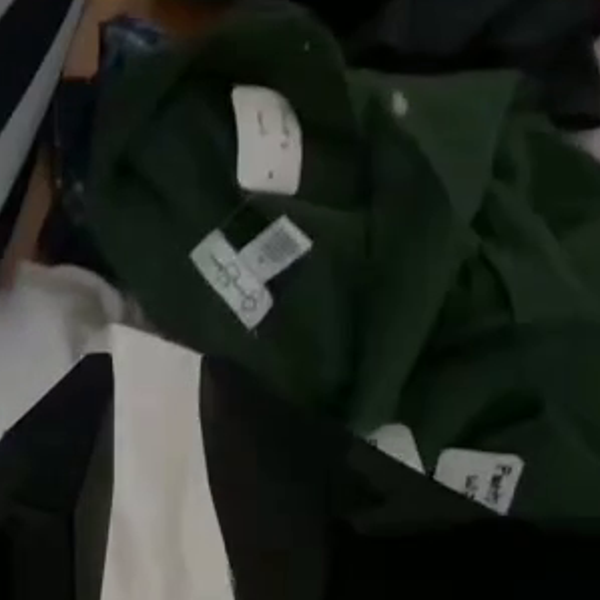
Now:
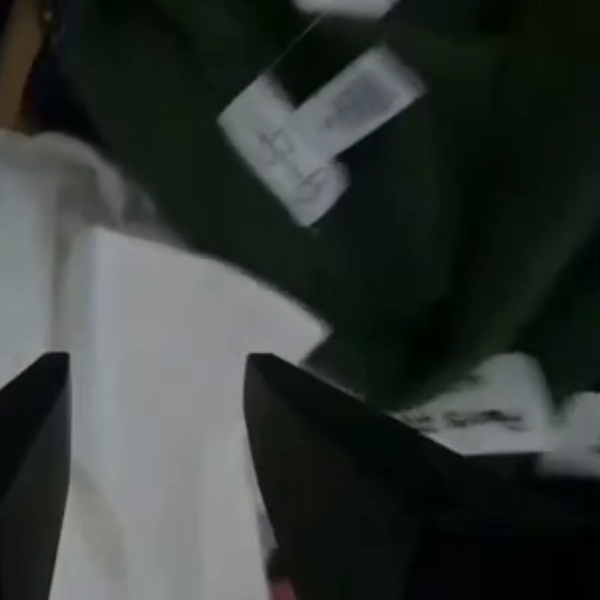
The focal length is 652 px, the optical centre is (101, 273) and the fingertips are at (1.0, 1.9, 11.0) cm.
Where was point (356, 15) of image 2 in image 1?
[276, 192]
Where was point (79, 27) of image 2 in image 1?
[96, 192]
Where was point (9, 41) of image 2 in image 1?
[27, 198]
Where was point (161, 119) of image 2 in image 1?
[150, 255]
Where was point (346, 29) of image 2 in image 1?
[268, 201]
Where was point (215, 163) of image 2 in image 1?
[190, 283]
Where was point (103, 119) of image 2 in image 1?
[109, 256]
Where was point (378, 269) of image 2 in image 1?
[297, 360]
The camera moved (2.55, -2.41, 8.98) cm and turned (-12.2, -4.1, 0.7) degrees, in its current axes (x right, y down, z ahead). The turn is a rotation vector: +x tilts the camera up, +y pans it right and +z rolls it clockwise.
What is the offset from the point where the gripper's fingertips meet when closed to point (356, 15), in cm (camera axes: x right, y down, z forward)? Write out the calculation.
In image 1: (276, 192)
Lens distortion: small, but the shift is too small to rely on once the turn is undone
Estimated depth ≈ 17.9 cm
Right of the camera ≈ 7.1 cm
Down from the camera ≈ -7.2 cm
From the fingertips = (right, down, depth) - fingertips = (7.1, -7.2, 17.9) - (1.0, 1.9, 11.0) = (6.1, -9.1, 6.9) cm
Is that point where the fingertips would close? no
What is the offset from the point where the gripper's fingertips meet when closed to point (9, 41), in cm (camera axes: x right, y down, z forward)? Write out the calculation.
In image 1: (27, 198)
Lens distortion: small
With the camera's turn undone = (27, 198) rotated by (12.2, 4.1, -0.7) degrees = (70, 53)
Disparity in x = 70 - 9 = 61 px
Pixels from centre = 70 - 101 = -31 px
Depth = (focal length · move right - pixels from centre · move ahead) / disparity = (652 · 2.55 - (-31) · 8.98) / 61 = (1662.6 - (-278.38)) / 61 = 1940.98 / 61 = 31.8 cm
Right of the camera = (x - centre x) · depth / focal length = (9 - 101) · 31.8 / 652 = -4.5 cm
Down from the camera = (y - centre y) · depth / focal length = (41 - 273) · 31.8 / 652 = -11.3 cm
From the fingertips = (right, down, depth) - fingertips = (-4.5, -11.3, 31.8) - (1.0, 1.9, 11.0) = (-5.5, -13.2, 20.8) cm
Is that point where the fingertips would close? no
